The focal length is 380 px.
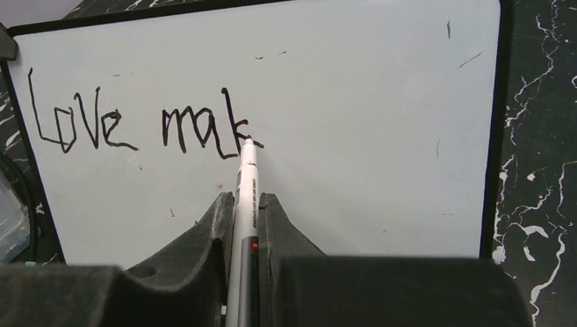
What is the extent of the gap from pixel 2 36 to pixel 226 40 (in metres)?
0.15

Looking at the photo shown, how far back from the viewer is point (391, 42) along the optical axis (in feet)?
0.61

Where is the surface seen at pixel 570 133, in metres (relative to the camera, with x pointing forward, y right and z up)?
(0.333, 0.238, 0.026)

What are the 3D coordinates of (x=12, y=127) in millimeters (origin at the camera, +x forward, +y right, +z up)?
(471, -359, 46)

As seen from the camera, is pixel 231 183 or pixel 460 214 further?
pixel 231 183

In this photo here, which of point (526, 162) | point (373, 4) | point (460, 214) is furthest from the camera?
point (526, 162)

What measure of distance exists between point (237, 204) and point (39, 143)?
0.629 feet

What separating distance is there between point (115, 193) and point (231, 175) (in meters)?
0.09

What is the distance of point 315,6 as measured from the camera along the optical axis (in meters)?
0.19

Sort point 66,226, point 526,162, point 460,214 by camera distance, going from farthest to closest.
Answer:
point 526,162
point 66,226
point 460,214

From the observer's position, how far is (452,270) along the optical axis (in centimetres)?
3.5

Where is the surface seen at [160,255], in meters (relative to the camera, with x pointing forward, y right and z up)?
(0.084, -0.029, -0.021)

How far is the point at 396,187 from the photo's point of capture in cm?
21.0

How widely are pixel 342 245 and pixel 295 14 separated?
5.21 inches

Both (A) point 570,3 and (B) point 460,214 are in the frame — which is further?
(A) point 570,3

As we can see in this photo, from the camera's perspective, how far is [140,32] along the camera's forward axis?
213mm

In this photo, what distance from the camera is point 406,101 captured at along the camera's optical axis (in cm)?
19.4

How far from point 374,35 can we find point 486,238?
0.406 ft

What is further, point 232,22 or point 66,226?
point 66,226

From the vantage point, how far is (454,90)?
0.19 meters

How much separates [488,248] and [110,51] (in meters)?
0.24

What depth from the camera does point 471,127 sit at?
192 mm

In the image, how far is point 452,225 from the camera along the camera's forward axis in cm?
21.1
